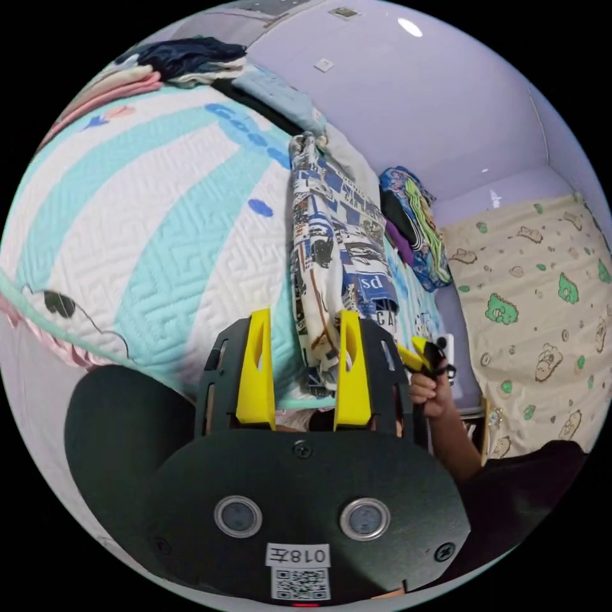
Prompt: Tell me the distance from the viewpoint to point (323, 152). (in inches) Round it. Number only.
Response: 19

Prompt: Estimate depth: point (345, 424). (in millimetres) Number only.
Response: 61

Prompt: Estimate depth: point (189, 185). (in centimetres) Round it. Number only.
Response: 16

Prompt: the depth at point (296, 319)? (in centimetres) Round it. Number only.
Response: 22

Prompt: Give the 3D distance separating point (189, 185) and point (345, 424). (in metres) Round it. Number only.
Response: 0.27

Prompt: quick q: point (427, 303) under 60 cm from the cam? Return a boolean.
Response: False

